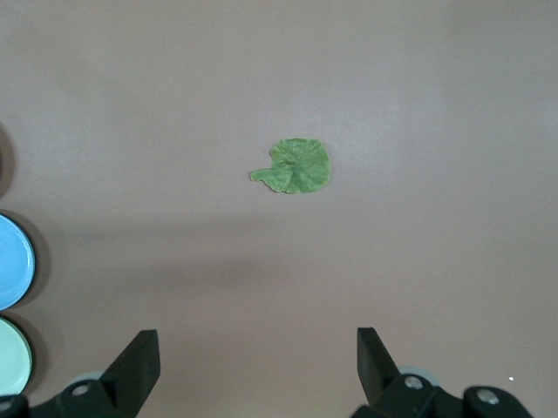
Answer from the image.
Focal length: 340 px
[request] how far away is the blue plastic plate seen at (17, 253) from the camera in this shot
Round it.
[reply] The blue plastic plate seen at (17, 253) sits about 64 cm away.
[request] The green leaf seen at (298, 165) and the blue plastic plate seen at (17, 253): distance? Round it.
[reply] ~56 cm
